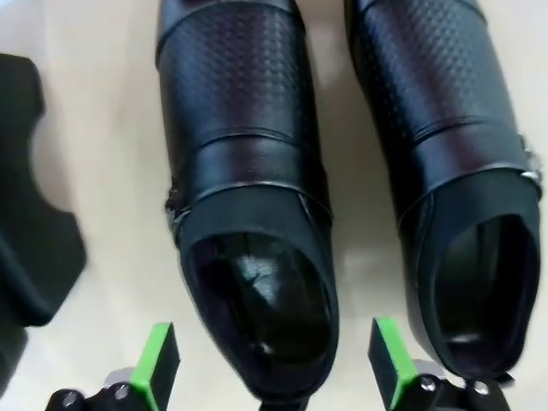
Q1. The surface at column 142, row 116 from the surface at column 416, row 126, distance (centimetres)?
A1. Somewhere around 16.8cm.

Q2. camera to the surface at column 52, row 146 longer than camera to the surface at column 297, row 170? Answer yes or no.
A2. yes

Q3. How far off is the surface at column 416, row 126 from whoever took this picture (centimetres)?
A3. 14.6cm, roughly.

